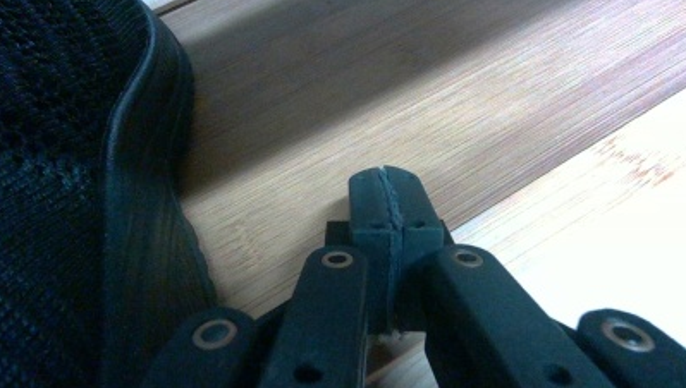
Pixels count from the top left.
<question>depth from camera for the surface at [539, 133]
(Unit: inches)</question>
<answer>4.9 in.</answer>
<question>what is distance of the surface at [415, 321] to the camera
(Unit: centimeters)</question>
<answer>8.1 cm.</answer>
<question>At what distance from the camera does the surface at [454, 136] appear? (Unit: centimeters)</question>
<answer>12.9 cm.</answer>
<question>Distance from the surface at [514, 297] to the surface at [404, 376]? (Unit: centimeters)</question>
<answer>3.5 cm.</answer>
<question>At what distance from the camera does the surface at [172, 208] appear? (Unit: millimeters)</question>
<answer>108 mm.</answer>
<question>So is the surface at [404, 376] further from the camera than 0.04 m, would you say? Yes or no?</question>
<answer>Yes.</answer>
